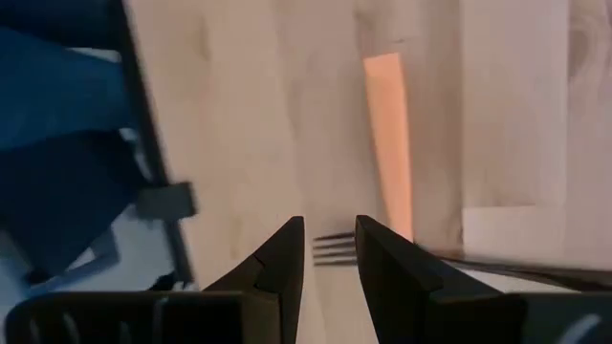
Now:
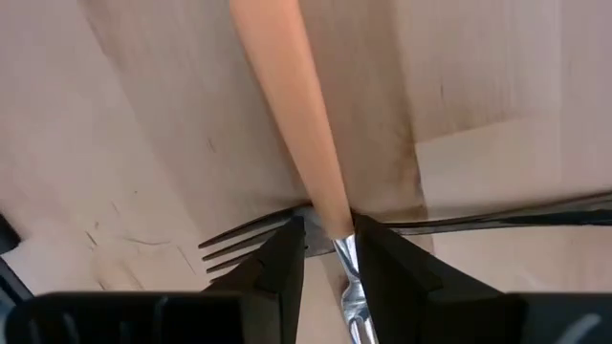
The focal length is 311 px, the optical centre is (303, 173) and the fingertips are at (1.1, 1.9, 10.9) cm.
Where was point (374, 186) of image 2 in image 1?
[432, 231]
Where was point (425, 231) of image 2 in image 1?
[459, 265]
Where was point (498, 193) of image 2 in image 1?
[516, 253]
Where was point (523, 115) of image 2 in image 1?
[537, 205]
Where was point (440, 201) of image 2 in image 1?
[475, 250]
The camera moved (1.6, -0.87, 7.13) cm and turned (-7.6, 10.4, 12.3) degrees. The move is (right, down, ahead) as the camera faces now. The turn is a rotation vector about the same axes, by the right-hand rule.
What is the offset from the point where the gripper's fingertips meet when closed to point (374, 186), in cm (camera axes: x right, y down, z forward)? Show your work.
Match in image 1: (432, 231)
Lens distortion: small
Corrected for the turn = (432, 231) rotated by (7.6, -10.4, -12.3) degrees = (374, 166)
Shift in y = 166 - 186 = -20 px
Pixels from centre = 166 - 173 = -7 px
Depth = (focal length * move down - pixels from centre * move ahead) / shift = (311 * (-0.87) - (-7) * 7.13) / (-20) = (-270.57 - (-49.91)) / (-20) = -220.66 / (-20) = 11.0 cm
Right of the camera = (x - centre x) * depth / focal length = (374 - 303) * 11.0 / 311 = 2.5 cm
Down from the camera = (y - centre y) * depth / focal length = (186 - 173) * 11.0 / 311 = 0.5 cm
Offset = (right, down, depth) - fingertips = (2.5, 0.5, 11.0) - (1.1, 1.9, 10.9) = (1.4, -1.4, 0.1) cm
Between the fingers? maybe
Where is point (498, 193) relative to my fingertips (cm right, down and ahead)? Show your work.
Match in image 1: (516, 253)
Lens distortion: small
Corrected for the turn = (516, 253) rotated by (7.6, -10.4, -12.3) degrees = (446, 169)
Shift in x = 446 - 498 = -52 px
Pixels from centre = 446 - 303 = 143 px
Depth = (focal length * move right - pixels from centre * move ahead) / shift = (311 * 1.6 - 143 * 7.13) / (-52) = (497.6 - 1019.59) / (-52) = -521.99 / (-52) = 10.0 cm
Right of the camera = (x - centre x) * depth / focal length = (498 - 303) * 10.0 / 311 = 6.3 cm
Down from the camera = (y - centre y) * depth / focal length = (193 - 173) * 10.0 / 311 = 0.6 cm
Offset = (right, down, depth) - fingertips = (6.3, 0.6, 10.0) - (1.1, 1.9, 10.9) = (5.2, -1.3, -0.9) cm
Between the fingers? no
